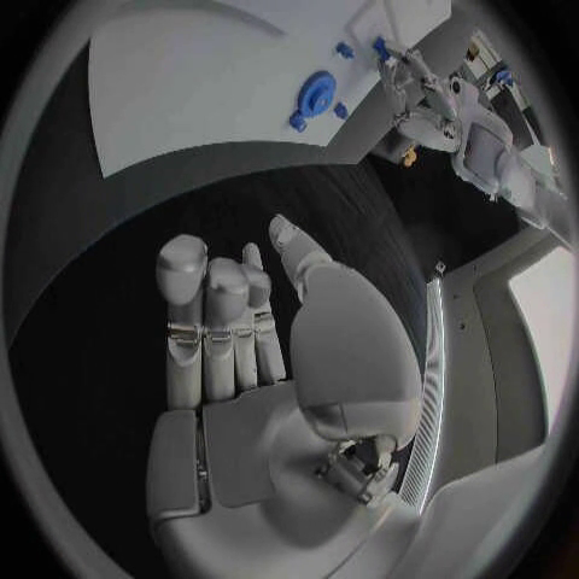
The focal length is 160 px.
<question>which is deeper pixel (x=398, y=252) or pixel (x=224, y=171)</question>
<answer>Pixel (x=398, y=252)</answer>
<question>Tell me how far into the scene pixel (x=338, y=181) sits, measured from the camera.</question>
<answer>Approx. 1.4 m</answer>
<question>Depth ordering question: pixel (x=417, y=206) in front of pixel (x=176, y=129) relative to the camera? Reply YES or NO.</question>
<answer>NO</answer>
